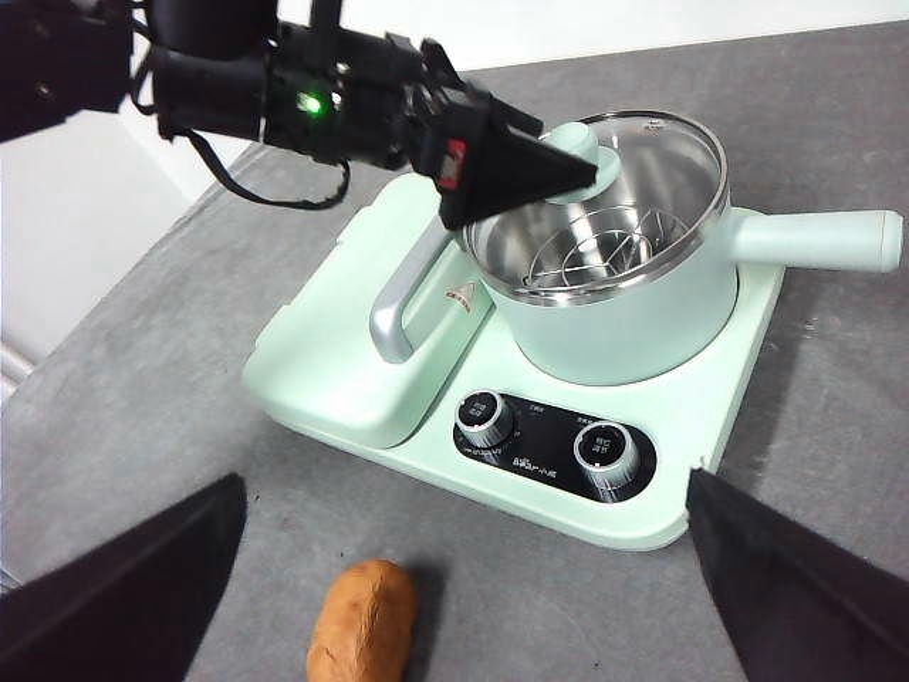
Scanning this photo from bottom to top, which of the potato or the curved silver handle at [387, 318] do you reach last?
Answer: the curved silver handle
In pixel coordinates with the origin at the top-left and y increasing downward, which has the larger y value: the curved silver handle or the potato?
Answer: the potato
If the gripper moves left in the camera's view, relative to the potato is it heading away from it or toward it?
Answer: toward it
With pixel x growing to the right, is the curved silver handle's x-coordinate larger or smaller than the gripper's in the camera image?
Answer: smaller
